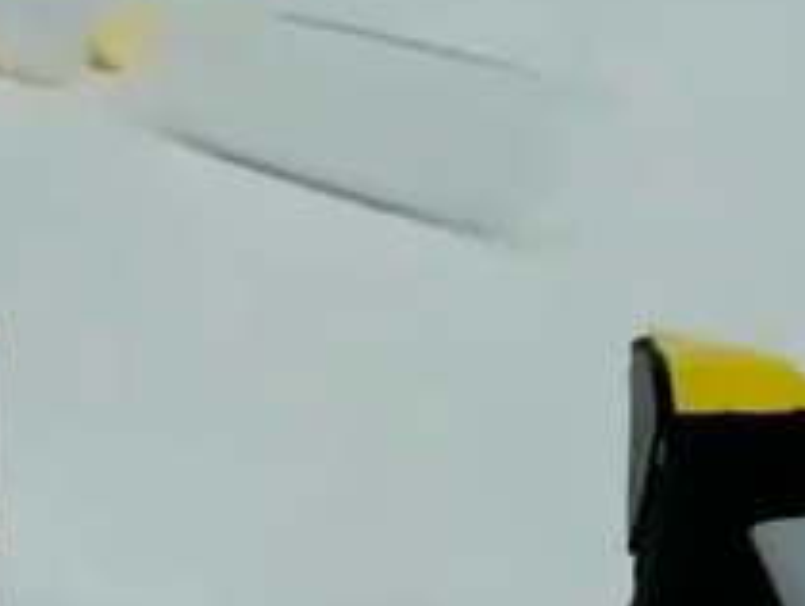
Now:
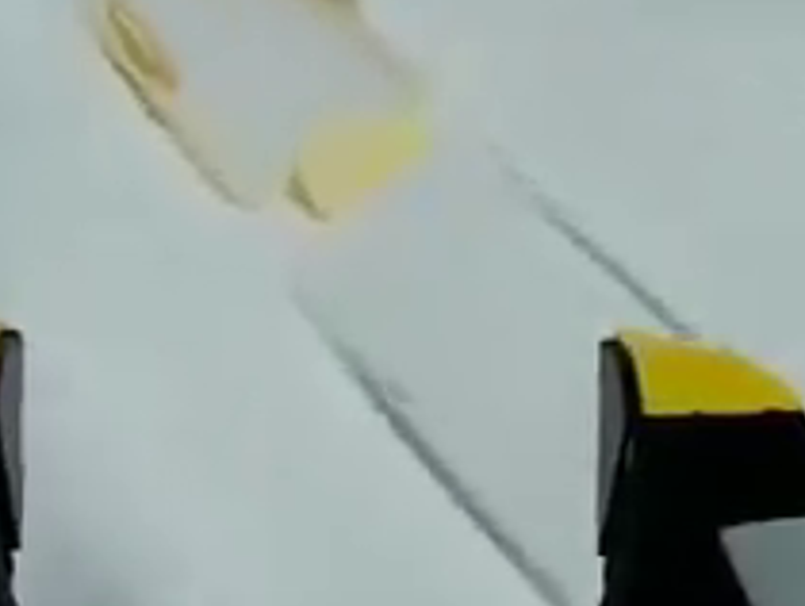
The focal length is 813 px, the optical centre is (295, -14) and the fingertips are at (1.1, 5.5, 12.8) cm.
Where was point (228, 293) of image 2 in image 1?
[76, 136]
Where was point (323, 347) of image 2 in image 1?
[164, 139]
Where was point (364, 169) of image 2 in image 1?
[138, 33]
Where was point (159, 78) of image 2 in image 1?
out of view
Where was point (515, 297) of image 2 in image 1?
[299, 68]
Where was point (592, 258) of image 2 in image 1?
[340, 31]
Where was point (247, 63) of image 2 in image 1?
[19, 3]
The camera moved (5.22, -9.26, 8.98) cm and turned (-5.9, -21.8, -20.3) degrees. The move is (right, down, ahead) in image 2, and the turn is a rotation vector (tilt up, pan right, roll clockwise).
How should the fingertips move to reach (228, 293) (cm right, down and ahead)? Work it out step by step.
Match in image 1: (76, 136)
Lens distortion: large, but it has little effect on this depth
Corrected for the turn = (76, 136) rotated by (5.9, 21.8, 20.3) degrees = (363, 20)
Disparity in y = 20 - 293 = -273 px
Pixels from centre = 20 - (-14) = 34 px
Depth = (focal length * move down - pixels from centre * move ahead) / disparity = (813 * (-9.26) - 34 * 8.98) / (-273) = (-7528.38 - 305.32) / (-273) = -7833.7 / (-273) = 28.7 cm
Right of the camera ~ -2.5 cm
Down from the camera ~ 11.4 cm
From the fingertips = (right, down, depth) - fingertips = (-2.5, 11.4, 28.7) - (1.1, 5.5, 12.8) = (-3.6, 5.9, 15.9) cm
Between the fingers? no
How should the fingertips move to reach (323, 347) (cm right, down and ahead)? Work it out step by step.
Match in image 1: (164, 139)
Lens distortion: too large to triangulate
Depth by eye ~ 26.1 cm
Right of the camera ~ 1.0 cm
Down from the camera ~ 12.4 cm
From the fingertips = (right, down, depth) - fingertips = (1.0, 12.4, 26.1) - (1.1, 5.5, 12.8) = (-0.1, 6.9, 13.3) cm
Between the fingers? no
